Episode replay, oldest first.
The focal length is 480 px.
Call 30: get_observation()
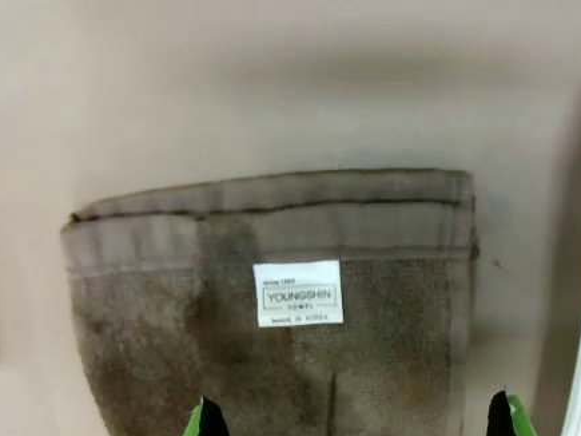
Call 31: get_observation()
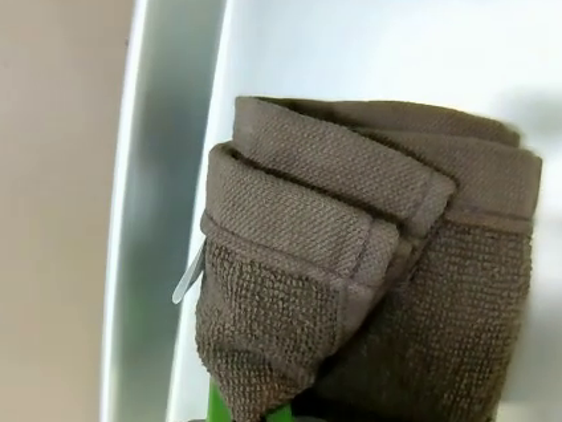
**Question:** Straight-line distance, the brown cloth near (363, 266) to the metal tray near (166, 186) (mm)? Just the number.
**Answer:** 74

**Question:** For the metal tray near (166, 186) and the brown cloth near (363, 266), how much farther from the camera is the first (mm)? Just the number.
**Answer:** 45

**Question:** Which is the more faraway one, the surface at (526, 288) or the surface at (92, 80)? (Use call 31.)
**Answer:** surface at (92, 80)

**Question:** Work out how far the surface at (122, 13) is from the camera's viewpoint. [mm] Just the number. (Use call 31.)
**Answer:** 170

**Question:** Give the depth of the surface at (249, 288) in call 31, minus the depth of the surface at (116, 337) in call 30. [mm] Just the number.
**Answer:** -73

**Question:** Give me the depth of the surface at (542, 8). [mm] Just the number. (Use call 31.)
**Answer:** 108

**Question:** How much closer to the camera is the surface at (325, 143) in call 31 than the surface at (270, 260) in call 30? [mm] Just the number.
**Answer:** 54

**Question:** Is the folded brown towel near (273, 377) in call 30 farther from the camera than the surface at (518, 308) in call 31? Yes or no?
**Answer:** Yes.

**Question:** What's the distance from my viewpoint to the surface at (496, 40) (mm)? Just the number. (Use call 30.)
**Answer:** 157

